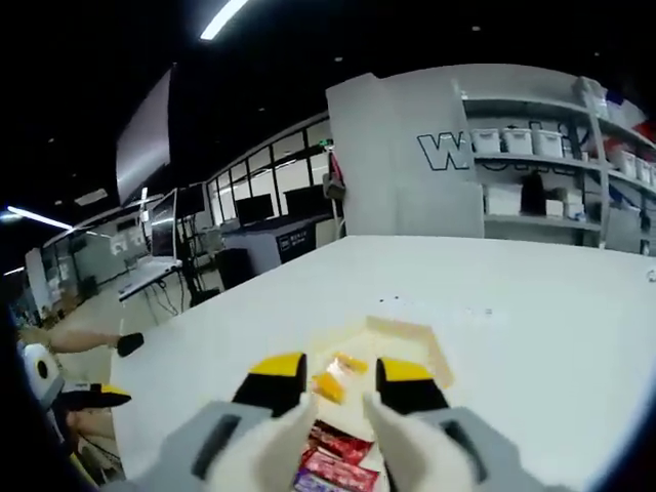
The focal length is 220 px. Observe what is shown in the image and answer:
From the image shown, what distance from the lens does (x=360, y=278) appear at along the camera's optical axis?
0.598 metres

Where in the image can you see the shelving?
(542, 169)

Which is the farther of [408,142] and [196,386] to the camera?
[408,142]

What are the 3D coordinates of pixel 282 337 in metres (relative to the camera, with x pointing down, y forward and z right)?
(0.146, 0.376, -0.107)

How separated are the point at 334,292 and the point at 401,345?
0.261m

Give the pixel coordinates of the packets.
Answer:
[333,461]

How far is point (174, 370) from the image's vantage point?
0.904 ft

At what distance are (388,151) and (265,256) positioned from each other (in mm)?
1863

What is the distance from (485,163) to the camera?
178.1 cm

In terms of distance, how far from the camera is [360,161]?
2441 millimetres

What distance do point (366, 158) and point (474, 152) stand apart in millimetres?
1300

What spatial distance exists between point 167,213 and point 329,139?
130.13 inches

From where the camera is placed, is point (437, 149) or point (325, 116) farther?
point (325, 116)

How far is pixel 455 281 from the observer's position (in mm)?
480

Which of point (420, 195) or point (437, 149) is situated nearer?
point (420, 195)

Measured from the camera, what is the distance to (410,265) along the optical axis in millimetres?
625

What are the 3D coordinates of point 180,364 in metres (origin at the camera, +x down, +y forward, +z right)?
(0.202, 0.295, -0.306)

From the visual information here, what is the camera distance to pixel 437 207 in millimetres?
923

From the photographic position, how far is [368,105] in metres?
2.123
